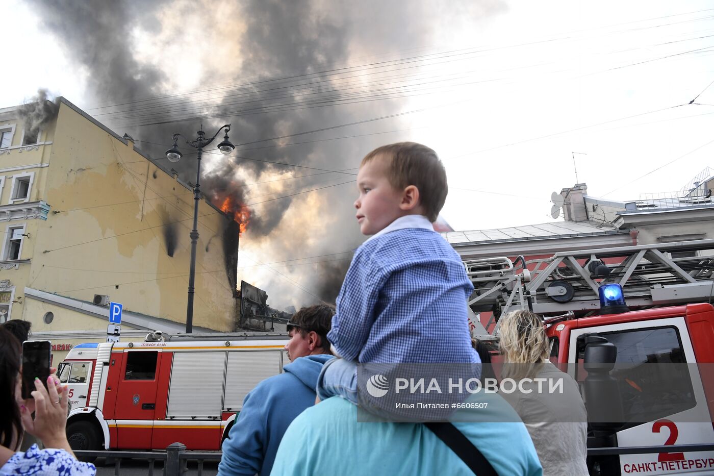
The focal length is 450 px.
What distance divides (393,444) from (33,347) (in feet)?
4.82

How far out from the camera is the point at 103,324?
21.6m

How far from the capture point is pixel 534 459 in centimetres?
96

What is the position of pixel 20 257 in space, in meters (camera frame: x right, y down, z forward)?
(-16.45, 0.97, 22.11)

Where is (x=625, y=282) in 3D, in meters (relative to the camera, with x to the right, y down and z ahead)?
(3.72, 0.62, 6.28)

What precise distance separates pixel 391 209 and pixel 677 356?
453cm

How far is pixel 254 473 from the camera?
1.98 m

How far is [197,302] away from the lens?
3256 centimetres

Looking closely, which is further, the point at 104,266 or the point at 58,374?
the point at 104,266

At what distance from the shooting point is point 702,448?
345 cm

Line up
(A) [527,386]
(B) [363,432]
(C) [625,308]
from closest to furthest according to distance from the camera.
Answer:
(B) [363,432], (A) [527,386], (C) [625,308]

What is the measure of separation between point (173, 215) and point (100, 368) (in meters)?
21.2

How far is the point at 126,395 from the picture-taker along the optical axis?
1131cm

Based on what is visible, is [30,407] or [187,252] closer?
[30,407]

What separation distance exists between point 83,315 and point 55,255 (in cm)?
377

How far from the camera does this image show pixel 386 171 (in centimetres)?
108

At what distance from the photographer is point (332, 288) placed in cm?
2661

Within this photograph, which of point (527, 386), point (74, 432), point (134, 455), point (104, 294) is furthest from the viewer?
point (104, 294)

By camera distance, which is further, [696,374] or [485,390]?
[696,374]

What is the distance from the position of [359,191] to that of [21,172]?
28.9 meters

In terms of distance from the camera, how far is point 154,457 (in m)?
3.80

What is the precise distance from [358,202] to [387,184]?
91 mm

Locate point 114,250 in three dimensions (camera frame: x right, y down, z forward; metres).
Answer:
(-13.94, 0.70, 26.02)
